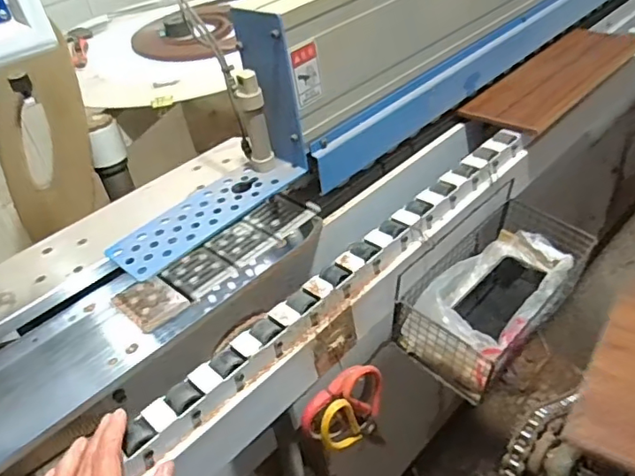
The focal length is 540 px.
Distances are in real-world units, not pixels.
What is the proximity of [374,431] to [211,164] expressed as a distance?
16.53 inches

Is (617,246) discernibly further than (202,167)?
Yes

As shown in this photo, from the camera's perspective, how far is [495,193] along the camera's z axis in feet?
2.42

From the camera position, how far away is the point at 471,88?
32.19 inches

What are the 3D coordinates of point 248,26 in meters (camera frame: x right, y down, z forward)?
(-0.072, -0.221, 0.567)

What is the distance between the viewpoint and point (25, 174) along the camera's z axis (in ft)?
4.24

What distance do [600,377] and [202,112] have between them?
877 millimetres

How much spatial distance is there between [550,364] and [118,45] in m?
1.45

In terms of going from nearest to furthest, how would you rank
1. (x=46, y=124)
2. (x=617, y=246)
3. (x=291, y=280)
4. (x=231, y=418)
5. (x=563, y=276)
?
(x=231, y=418) < (x=291, y=280) < (x=563, y=276) < (x=46, y=124) < (x=617, y=246)

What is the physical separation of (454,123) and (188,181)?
412 mm

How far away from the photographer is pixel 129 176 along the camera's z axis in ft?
3.78

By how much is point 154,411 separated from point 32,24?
421 millimetres

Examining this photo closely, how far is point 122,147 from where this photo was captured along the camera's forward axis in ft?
3.65

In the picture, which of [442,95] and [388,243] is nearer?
[388,243]

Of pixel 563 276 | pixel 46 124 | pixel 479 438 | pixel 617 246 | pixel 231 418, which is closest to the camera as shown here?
pixel 231 418

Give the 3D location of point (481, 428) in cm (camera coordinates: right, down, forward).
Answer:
(44.8, 52.1, 148.3)

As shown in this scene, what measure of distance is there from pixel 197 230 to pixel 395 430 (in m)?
0.87

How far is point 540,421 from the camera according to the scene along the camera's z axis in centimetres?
67.0

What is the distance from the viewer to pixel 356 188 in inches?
28.27

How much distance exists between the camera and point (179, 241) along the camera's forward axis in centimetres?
56.2

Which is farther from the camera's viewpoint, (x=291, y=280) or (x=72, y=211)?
(x=72, y=211)

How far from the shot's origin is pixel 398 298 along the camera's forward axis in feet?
2.12

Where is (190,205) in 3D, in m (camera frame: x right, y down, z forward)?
(-0.143, -0.036, 0.612)
